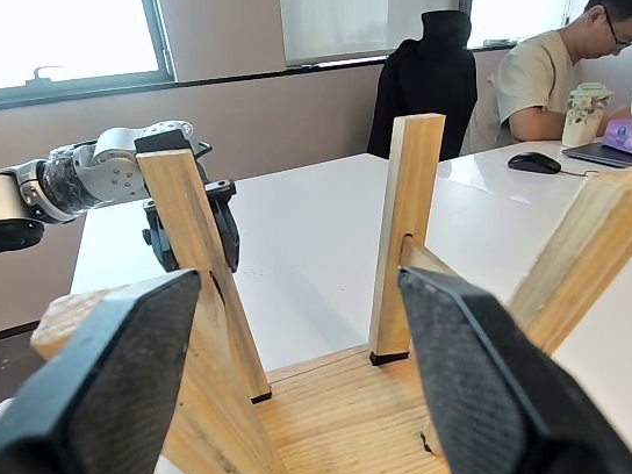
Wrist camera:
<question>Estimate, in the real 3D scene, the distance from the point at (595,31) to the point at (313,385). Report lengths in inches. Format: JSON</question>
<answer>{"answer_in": 49.9}</answer>
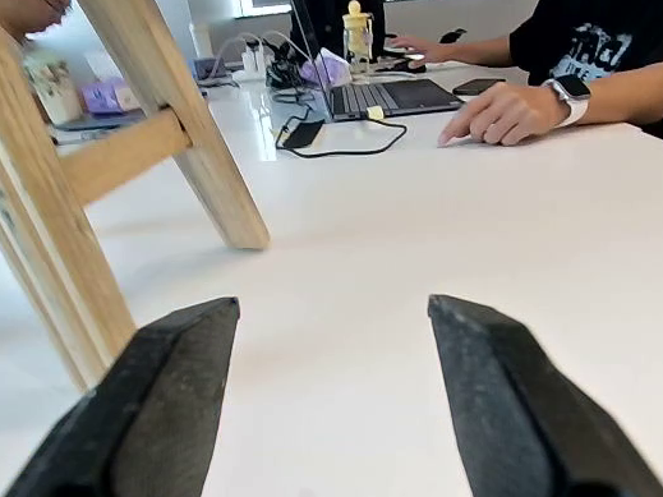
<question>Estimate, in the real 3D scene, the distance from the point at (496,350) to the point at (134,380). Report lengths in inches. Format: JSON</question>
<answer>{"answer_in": 2.3}</answer>
